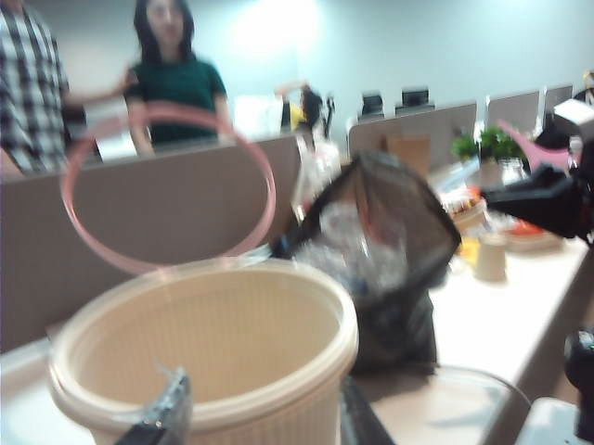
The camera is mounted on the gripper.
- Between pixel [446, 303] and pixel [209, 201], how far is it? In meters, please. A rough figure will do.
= 0.6
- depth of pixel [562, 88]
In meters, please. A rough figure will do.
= 3.6
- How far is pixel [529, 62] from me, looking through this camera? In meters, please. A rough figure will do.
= 4.0
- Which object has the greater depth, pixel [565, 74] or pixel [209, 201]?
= pixel [565, 74]
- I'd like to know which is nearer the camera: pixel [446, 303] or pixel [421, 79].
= pixel [446, 303]
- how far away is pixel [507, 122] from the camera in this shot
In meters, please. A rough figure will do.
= 2.6
